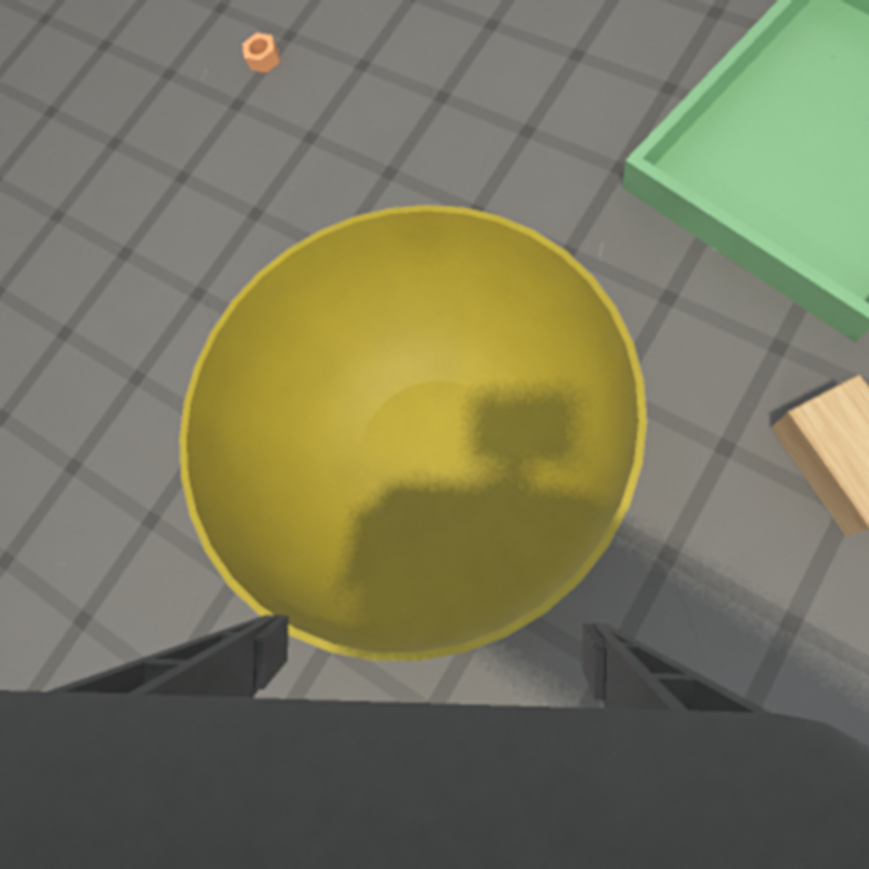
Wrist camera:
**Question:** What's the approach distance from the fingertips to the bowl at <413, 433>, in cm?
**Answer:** About 17.6 centimeters along the axis.

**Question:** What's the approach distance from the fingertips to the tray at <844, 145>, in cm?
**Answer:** About 19.4 centimeters along the axis.

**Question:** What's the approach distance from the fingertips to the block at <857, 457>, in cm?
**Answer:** About 12.5 centimeters along the axis.

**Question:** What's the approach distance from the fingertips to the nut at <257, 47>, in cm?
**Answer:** About 26.2 centimeters along the axis.

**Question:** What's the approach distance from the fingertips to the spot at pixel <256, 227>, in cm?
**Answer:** About 22.9 centimeters along the axis.

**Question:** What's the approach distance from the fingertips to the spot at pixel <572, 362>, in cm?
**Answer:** About 14.8 centimeters along the axis.

